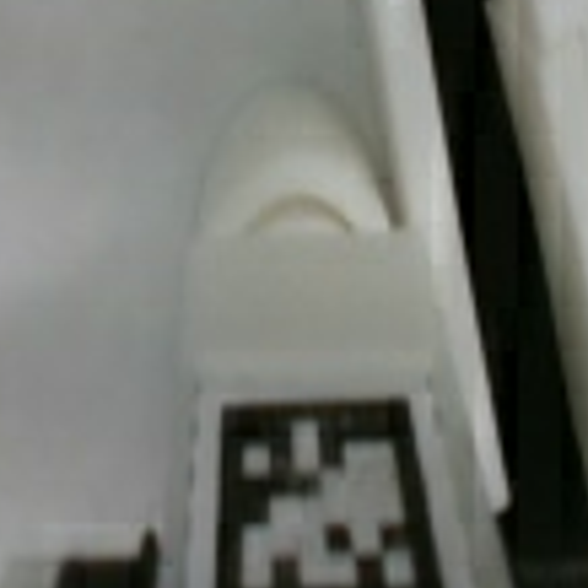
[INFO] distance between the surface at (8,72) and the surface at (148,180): 1.0 in
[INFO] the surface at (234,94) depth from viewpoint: 5.7 in
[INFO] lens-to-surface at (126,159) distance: 5.8 in
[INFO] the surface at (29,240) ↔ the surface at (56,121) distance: 0.5 in
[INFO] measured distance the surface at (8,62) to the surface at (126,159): 0.9 in
